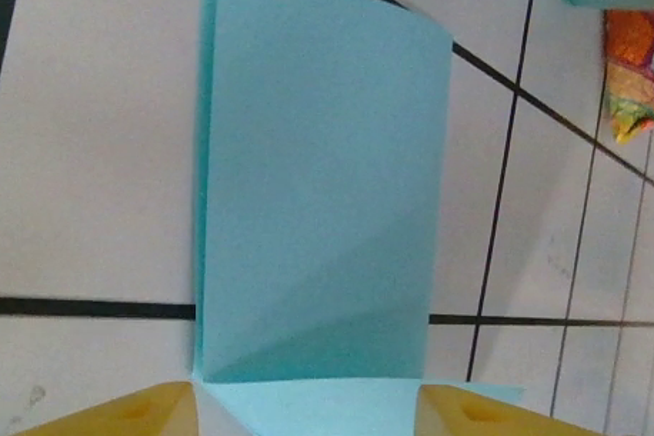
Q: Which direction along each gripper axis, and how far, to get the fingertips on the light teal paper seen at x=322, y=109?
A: 0.6 cm to the right, 2.5 cm up and 8.9 cm forward
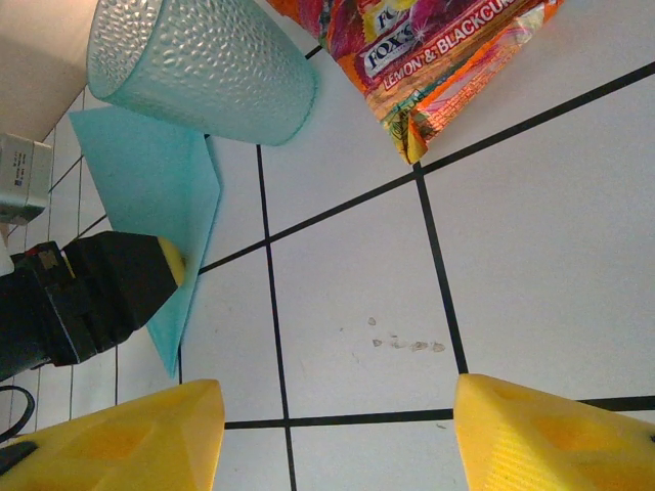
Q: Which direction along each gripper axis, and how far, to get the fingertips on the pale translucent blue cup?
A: 5.2 cm to the left, 6.6 cm up and 11.4 cm forward
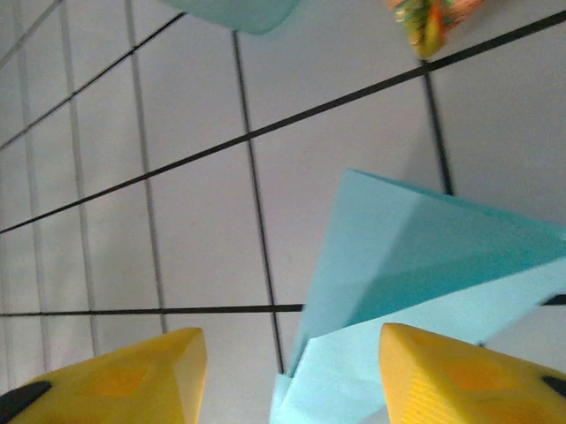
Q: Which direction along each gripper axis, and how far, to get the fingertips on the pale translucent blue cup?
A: 1.8 cm to the left, 8.4 cm up and 13.2 cm forward
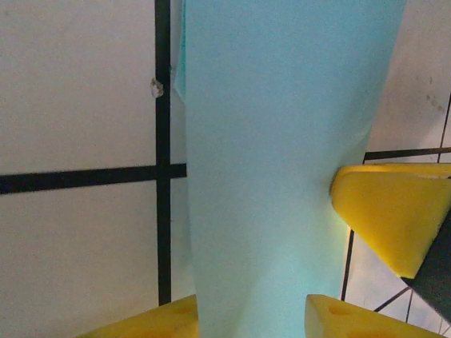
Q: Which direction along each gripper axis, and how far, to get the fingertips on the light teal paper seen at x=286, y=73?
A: 0.9 cm to the right, 6.1 cm up and 4.2 cm forward
